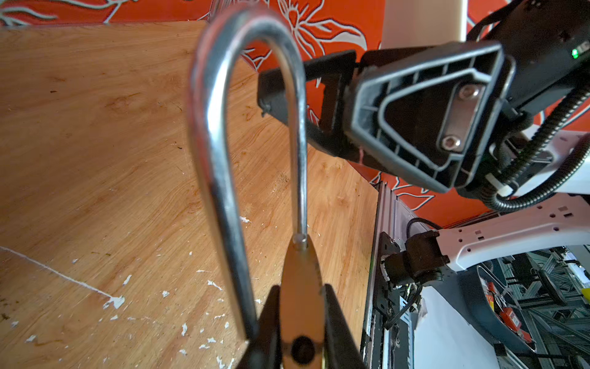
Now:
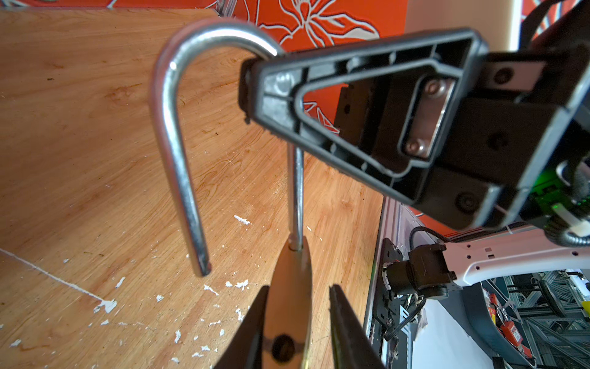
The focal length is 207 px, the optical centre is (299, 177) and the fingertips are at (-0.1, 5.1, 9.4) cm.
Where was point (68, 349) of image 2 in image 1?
[80, 343]
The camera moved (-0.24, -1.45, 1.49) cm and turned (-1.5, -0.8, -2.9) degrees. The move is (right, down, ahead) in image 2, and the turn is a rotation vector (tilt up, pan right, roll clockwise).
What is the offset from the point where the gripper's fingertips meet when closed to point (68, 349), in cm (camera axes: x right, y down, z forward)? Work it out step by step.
Match in image 1: (80, 343)
Lens distortion: small
Without the rotation = (80, 343) rotated by (1.5, 0.8, 2.9) degrees = (83, 321)
Parallax in y = 321 - 349 = -28 px
Pixels from centre = 321 - 177 = 144 px
Depth = (focal length * move down - pixels from centre * move ahead) / parallax = (207 * (-1.45) - 144 * 1.49) / (-28) = (-300.15 - 214.56) / (-28) = -514.71 / (-28) = 18.4 cm
Right of the camera ≈ -20.6 cm
Down from the camera ≈ 14.3 cm
Offset = (right, down, depth) - fingertips = (-20.6, 14.3, 18.4) - (-0.1, 5.1, 9.4) = (-20.5, 9.2, 9.0) cm
Between the fingers? no
